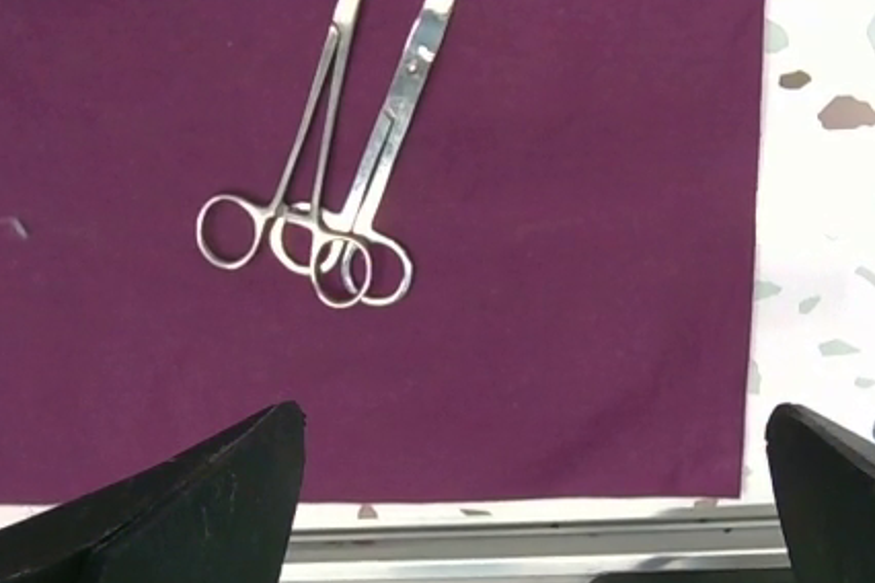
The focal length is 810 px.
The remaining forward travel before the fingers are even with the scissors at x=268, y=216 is 5.6 inches.
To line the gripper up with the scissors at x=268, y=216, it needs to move 4.0 inches to the left.
